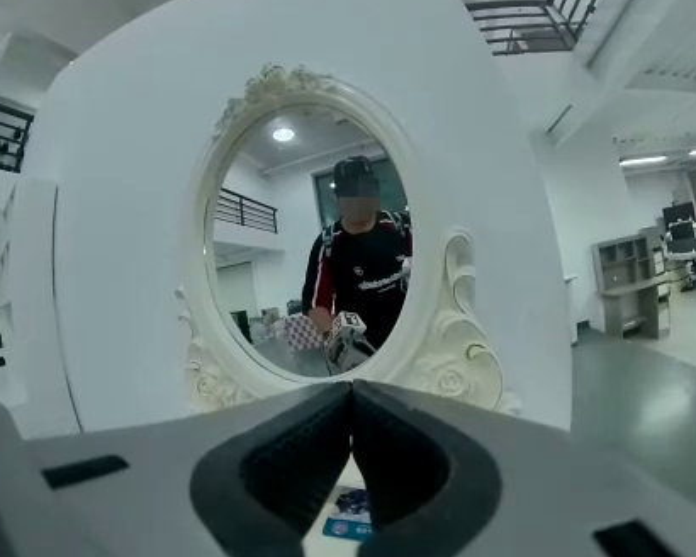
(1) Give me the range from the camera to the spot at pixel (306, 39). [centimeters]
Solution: 45.2 cm
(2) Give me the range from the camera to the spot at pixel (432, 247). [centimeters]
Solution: 37.9 cm
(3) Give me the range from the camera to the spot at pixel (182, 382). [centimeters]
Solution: 55.2 cm
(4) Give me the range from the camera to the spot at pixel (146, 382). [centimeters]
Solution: 58.8 cm
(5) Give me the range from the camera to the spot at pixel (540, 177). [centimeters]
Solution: 36.9 cm
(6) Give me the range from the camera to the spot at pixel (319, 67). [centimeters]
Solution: 43.9 cm
